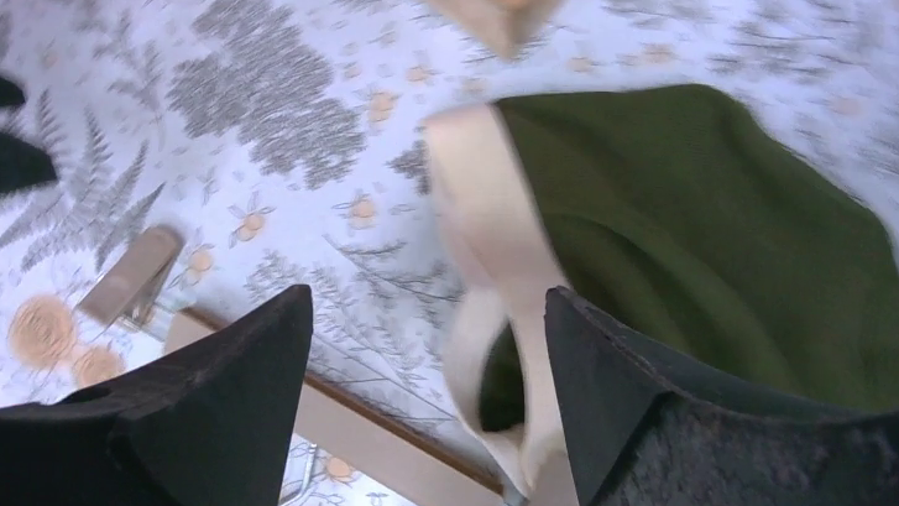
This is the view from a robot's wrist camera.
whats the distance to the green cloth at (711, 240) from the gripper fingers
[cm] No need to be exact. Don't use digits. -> Eighteen centimetres
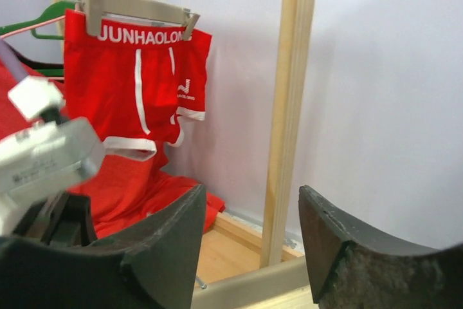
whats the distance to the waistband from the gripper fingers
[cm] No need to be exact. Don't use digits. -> Thirty-five centimetres
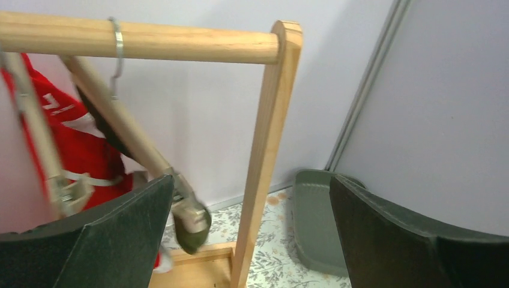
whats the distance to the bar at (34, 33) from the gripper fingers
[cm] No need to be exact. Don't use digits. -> Eighteen centimetres
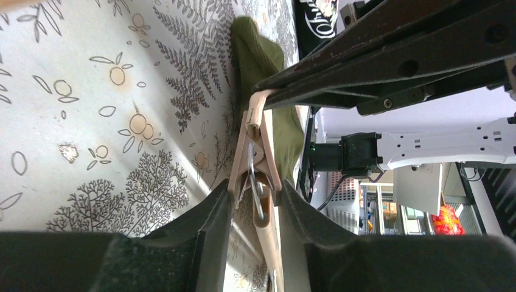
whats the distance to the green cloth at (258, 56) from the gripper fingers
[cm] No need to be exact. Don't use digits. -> Fourteen centimetres
